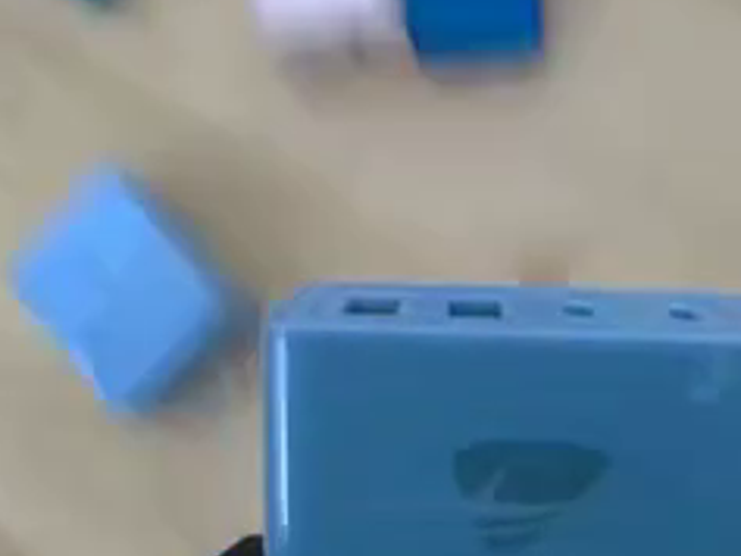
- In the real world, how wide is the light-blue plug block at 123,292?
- About 57 mm across.
